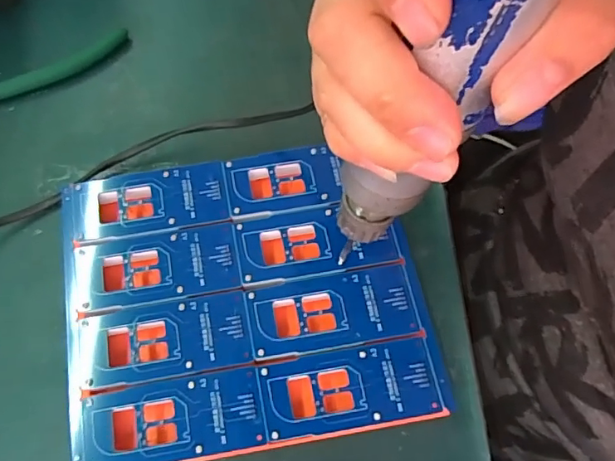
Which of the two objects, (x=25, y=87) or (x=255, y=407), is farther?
(x=25, y=87)

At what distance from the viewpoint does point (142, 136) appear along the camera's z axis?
1.044 ft

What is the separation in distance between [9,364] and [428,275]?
0.24 meters

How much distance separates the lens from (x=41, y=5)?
36.3 cm

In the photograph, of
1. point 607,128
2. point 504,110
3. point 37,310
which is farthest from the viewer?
point 37,310

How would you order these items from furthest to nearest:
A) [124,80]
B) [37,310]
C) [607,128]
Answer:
1. [124,80]
2. [37,310]
3. [607,128]

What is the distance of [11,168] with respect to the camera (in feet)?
1.01

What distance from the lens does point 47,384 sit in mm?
263

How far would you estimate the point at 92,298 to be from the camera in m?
0.26

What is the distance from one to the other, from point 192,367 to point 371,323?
0.315 feet

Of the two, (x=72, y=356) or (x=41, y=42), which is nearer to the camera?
(x=72, y=356)

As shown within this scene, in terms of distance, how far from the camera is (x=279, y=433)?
0.796 feet

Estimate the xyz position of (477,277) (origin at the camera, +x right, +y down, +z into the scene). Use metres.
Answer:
(0.106, 0.030, 0.325)

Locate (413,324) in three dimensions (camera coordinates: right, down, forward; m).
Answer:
(0.055, 0.050, 0.269)

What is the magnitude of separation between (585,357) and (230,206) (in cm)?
19.8

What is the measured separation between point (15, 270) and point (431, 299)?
0.25 meters

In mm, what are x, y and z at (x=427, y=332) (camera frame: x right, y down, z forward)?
(63, 54, 269)

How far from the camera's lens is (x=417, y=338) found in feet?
0.87

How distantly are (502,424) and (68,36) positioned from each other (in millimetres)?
393

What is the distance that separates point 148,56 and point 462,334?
277 mm

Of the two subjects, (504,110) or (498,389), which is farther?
(498,389)

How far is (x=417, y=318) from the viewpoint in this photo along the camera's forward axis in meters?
0.27

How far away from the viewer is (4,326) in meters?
0.27
